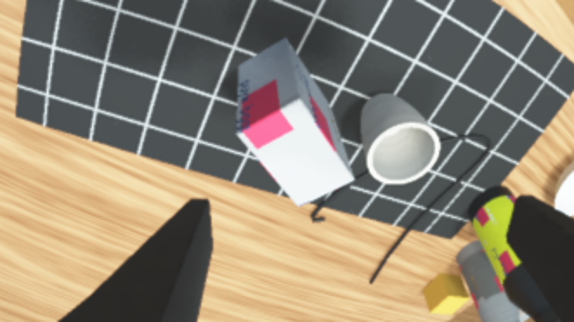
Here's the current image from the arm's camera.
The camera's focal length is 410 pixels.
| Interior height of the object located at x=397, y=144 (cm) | 4.5 |
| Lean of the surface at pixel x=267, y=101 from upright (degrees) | 0 |
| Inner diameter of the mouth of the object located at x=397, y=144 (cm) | 4.5 |
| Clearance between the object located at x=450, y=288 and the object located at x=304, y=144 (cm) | 27.6 |
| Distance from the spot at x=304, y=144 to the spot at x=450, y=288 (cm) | 32.7 |
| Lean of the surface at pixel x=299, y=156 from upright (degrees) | 90 |
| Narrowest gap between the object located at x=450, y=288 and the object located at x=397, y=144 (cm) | 22.5 |
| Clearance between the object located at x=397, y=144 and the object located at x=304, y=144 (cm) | 1.7 |
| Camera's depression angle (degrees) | 51 |
